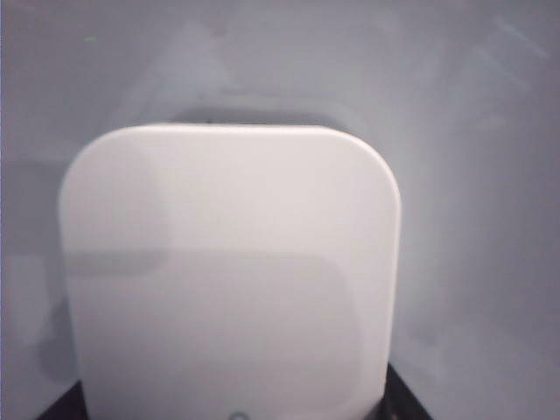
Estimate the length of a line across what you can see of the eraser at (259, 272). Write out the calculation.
Real span ≈ 6.5 cm
Endpoints: (65, 272), (396, 272)
Span in the image = 396 − 65 = 331 px
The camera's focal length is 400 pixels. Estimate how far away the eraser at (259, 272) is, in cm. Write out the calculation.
Distance from the camera = focal length × real span ÷ span in the image = 400 × 6.5 ÷ 331 = 7.9 cm
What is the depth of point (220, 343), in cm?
8.1
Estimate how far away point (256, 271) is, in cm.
8.1
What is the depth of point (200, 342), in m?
0.081
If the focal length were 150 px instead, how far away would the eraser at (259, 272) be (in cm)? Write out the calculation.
Distance from the camera = focal length × real span ÷ span in the image = 150 × 6.5 ÷ 331 = 2.9 cm
